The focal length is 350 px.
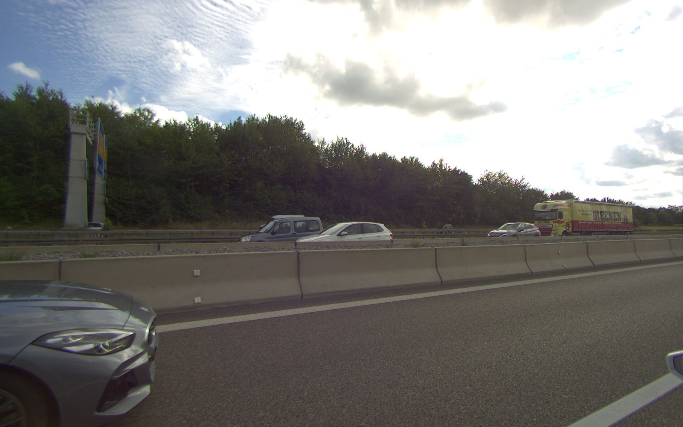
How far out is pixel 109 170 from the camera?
147 ft

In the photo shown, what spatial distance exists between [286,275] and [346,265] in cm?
127

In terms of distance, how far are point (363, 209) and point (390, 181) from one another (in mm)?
6750

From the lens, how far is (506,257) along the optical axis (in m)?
9.64

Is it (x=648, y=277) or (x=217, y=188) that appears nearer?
(x=648, y=277)

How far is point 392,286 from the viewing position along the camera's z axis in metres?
7.30

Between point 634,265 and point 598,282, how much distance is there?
14.5ft

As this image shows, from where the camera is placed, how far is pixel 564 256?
1116 cm

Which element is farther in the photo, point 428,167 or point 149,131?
point 428,167

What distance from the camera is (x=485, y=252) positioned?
9263 mm

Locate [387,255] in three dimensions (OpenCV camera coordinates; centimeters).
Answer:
(93, 82, 758)

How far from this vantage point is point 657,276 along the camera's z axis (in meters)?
9.25

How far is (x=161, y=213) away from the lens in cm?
4113

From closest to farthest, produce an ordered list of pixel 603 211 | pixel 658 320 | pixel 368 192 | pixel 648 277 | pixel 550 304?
pixel 658 320
pixel 550 304
pixel 648 277
pixel 603 211
pixel 368 192

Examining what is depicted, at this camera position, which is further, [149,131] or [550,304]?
[149,131]

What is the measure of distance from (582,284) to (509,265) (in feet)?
6.16

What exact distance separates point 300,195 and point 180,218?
1743 centimetres

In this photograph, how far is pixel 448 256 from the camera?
28.1ft

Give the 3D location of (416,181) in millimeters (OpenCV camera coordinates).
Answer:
(13052, -6086, 63716)

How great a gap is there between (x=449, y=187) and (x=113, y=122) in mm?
58990

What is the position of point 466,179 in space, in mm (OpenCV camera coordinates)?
(25206, -7200, 72049)

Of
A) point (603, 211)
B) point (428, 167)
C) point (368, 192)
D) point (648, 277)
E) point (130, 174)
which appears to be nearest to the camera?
point (648, 277)

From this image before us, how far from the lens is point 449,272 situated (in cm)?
837
